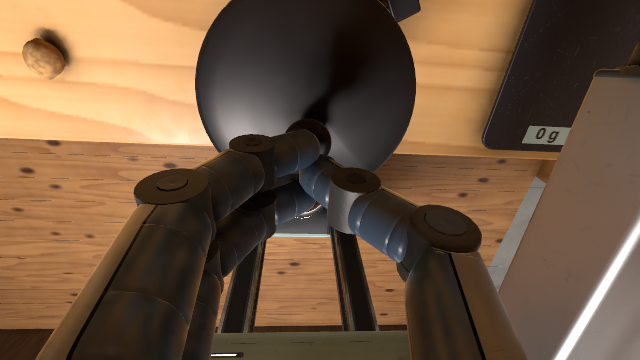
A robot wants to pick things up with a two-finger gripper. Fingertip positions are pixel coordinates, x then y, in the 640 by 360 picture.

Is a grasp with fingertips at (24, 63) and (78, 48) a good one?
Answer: Yes

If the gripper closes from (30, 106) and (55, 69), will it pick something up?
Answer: No

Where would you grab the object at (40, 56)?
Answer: [[33, 27], [68, 85]]

